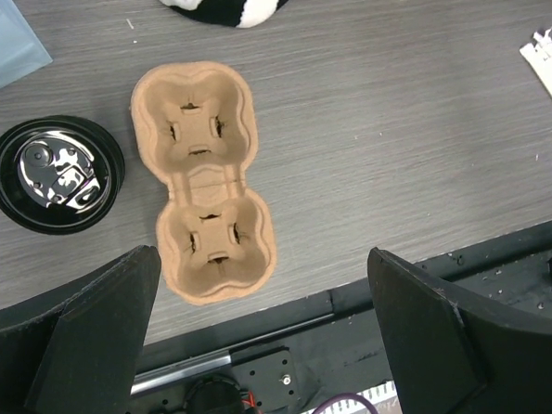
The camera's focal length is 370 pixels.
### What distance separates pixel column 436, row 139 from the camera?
That's 0.472 metres.

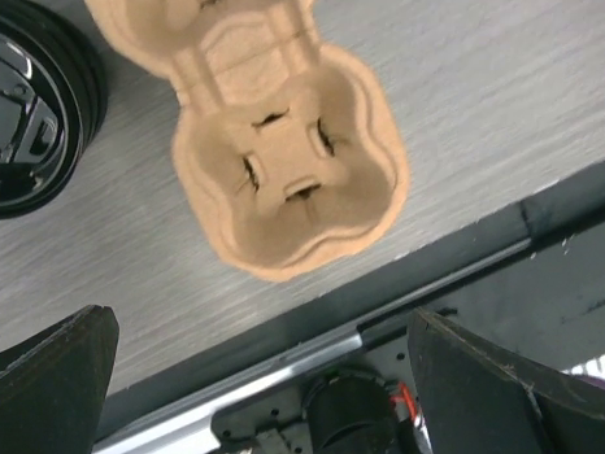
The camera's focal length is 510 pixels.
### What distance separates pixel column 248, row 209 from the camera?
That's 0.277 metres.

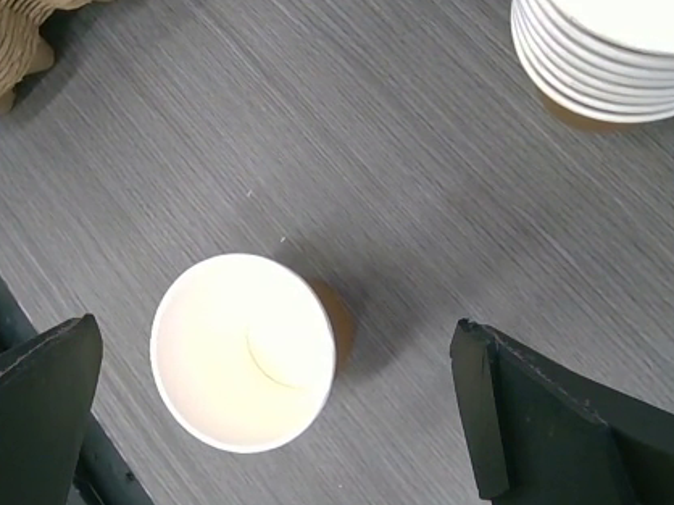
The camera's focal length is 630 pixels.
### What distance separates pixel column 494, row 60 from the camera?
That's 0.343 metres.

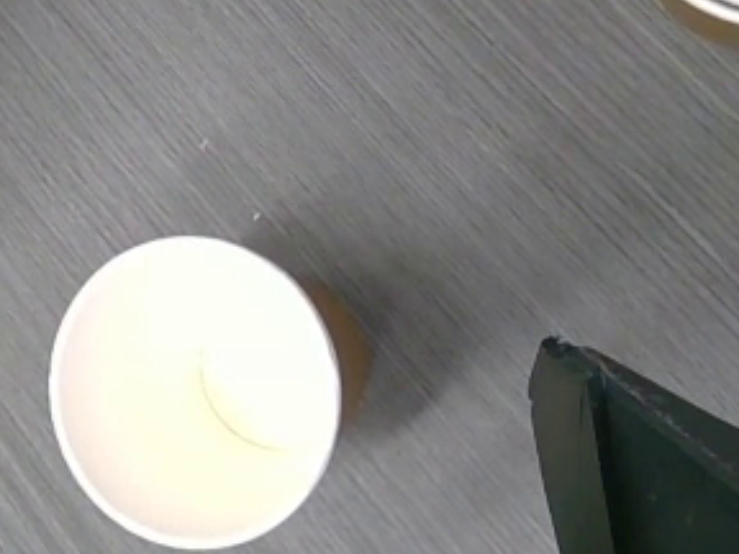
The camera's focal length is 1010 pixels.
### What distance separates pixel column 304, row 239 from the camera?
That's 0.368 metres.

